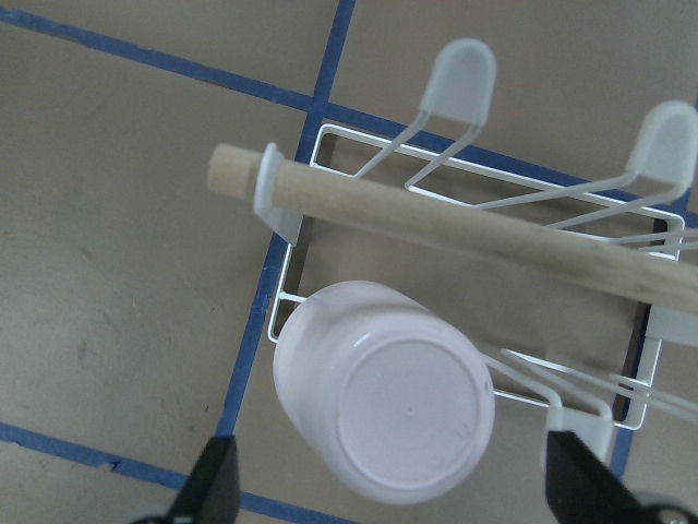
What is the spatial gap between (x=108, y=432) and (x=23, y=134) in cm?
18.5

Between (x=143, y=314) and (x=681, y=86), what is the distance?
362 mm

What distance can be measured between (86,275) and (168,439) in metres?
0.11

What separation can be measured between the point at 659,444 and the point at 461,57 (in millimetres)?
281

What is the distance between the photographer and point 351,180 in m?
0.14

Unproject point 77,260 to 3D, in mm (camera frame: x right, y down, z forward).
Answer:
(-162, -1, 301)

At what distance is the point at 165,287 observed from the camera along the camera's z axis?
0.992ft

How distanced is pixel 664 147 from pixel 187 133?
25.1cm

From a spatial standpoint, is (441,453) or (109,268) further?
(109,268)

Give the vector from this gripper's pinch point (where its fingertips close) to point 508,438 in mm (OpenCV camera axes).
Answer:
(84, 49, 147)

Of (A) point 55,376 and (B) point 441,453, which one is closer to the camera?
(B) point 441,453

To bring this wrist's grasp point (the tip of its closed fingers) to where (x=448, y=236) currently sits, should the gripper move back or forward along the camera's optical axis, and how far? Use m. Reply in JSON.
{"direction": "back", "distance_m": 0.026}

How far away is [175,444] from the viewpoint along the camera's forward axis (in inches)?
11.79

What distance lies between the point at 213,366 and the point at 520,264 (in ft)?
0.71

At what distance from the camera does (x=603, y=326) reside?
31.1 centimetres

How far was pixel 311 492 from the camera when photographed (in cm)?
30.2

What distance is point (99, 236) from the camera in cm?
30.2

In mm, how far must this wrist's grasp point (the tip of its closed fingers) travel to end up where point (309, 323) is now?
53

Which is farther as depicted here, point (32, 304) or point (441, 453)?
point (32, 304)

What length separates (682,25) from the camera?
32.1 centimetres

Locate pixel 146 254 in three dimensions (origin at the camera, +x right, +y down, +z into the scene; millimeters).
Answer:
(-122, -4, 303)

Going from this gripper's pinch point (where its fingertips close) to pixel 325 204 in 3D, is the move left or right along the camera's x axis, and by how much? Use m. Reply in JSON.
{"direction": "left", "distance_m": 0.018}

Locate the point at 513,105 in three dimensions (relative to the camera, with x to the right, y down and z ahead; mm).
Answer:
(100, -97, 314)

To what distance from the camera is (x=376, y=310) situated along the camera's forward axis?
15.8 centimetres

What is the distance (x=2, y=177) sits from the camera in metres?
0.30
